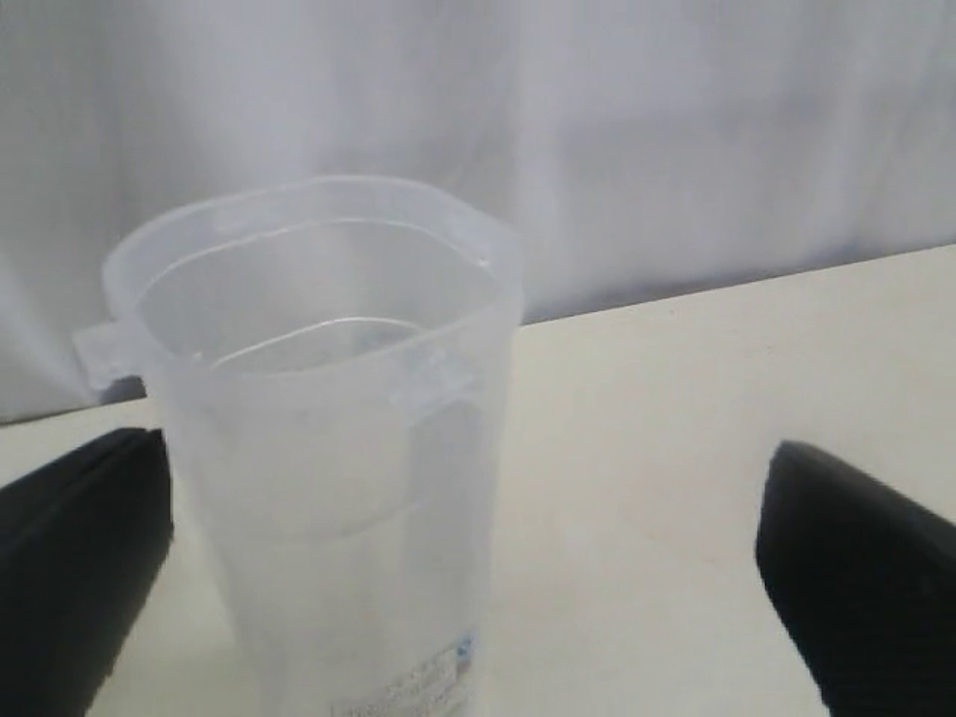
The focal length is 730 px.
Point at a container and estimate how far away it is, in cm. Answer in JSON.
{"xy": [323, 448], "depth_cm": 12.4}
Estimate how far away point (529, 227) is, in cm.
40.2
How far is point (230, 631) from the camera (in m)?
0.27
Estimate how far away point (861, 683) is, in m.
0.08
